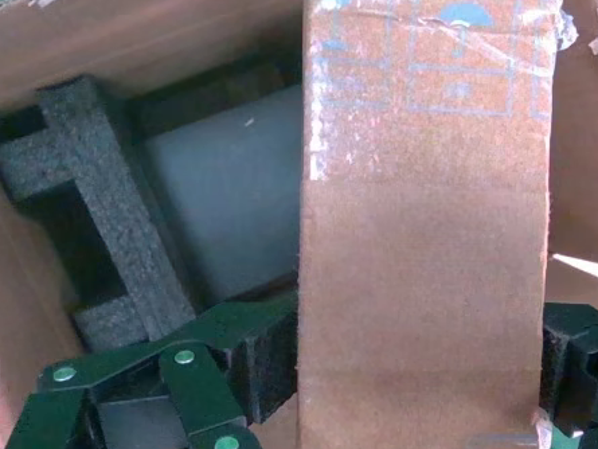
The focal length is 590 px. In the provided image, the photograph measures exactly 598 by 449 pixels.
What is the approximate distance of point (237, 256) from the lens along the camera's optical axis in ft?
1.886

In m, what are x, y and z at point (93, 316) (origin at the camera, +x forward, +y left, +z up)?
(0.473, 0.158, -0.072)

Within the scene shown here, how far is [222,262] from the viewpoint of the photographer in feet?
1.884

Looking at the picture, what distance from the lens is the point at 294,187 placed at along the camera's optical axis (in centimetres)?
56.8

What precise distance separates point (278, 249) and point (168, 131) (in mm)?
148

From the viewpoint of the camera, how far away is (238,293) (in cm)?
57.7

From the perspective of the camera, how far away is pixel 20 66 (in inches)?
15.17

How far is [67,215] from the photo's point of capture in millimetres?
501

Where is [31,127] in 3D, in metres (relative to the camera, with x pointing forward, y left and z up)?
(0.480, 0.203, 0.074)

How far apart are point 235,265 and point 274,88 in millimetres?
179

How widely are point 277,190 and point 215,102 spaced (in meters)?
0.112

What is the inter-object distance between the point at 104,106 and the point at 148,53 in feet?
0.169

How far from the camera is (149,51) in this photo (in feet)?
1.487

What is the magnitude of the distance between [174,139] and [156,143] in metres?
0.016

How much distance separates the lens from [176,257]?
489 mm

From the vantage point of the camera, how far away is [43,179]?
452 mm

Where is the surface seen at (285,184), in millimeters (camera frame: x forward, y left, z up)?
(567, 11, 37)
